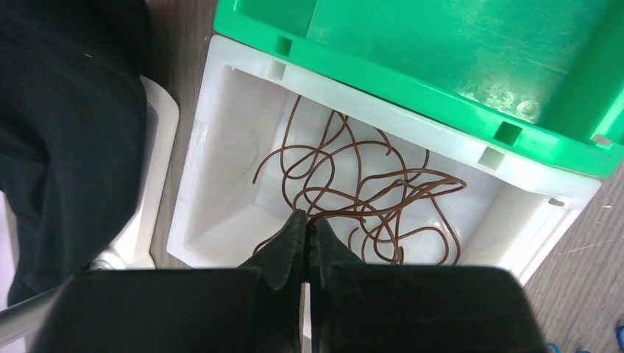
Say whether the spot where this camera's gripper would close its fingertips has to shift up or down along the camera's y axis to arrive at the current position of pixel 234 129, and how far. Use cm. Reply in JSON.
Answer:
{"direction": "up", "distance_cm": 4.3}

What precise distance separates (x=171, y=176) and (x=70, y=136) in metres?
0.074

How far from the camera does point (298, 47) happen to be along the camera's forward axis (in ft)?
0.407

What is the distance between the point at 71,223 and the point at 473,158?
0.278m

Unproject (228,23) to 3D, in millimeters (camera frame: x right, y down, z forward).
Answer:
(-35, -64, 131)

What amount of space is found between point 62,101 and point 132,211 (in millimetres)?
93

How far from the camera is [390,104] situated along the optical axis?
11.9 centimetres

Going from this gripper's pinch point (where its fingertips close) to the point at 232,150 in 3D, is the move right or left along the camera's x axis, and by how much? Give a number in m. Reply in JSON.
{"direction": "left", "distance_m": 0.041}

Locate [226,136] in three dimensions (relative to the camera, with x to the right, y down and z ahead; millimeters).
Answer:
(-44, -22, 163)

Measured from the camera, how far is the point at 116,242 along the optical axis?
0.274 meters

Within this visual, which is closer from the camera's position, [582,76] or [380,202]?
[582,76]

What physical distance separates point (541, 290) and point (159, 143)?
10.90 inches

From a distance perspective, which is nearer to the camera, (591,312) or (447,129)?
(447,129)

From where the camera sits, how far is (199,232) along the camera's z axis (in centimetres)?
18.1

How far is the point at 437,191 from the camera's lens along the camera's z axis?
190 millimetres

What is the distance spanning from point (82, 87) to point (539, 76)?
0.827 ft

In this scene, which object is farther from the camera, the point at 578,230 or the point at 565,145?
the point at 578,230

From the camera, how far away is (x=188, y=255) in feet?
0.568

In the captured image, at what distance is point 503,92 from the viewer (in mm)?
169

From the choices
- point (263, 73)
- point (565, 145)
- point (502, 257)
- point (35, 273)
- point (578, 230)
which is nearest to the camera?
point (565, 145)

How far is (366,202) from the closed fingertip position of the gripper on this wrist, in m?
0.067

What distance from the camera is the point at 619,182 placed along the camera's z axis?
0.532ft

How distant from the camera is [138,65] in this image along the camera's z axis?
0.181 meters

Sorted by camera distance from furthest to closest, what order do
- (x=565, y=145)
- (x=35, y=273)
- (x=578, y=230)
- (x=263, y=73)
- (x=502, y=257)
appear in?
(x=35, y=273) > (x=578, y=230) > (x=502, y=257) > (x=263, y=73) > (x=565, y=145)

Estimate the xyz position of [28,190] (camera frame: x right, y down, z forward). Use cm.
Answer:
(-24.4, 1.1, 27.0)

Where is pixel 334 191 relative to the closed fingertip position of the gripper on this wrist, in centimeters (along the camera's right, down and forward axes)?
(1.7, -0.9, 6.2)

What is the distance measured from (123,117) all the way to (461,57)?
202 mm
